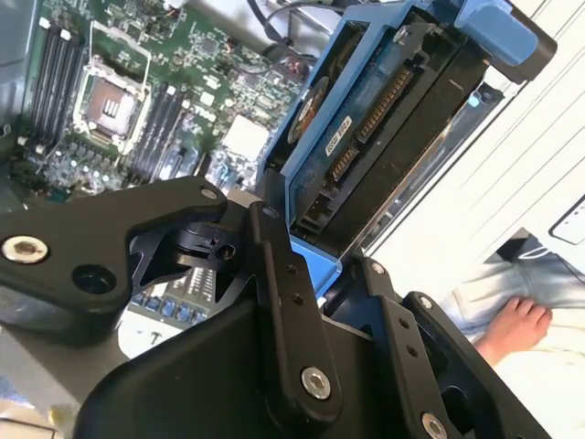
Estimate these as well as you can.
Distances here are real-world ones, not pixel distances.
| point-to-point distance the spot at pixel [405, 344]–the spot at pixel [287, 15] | 403 millimeters. |
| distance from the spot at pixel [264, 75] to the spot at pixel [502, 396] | 401 millimeters. |
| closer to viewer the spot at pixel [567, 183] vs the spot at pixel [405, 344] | The spot at pixel [405, 344]. |
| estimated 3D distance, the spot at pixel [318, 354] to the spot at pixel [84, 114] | 473 millimeters. |
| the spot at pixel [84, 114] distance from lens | 436 millimeters. |
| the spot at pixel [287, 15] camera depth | 396 millimeters. |
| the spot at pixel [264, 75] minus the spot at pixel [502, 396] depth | 331 millimeters. |
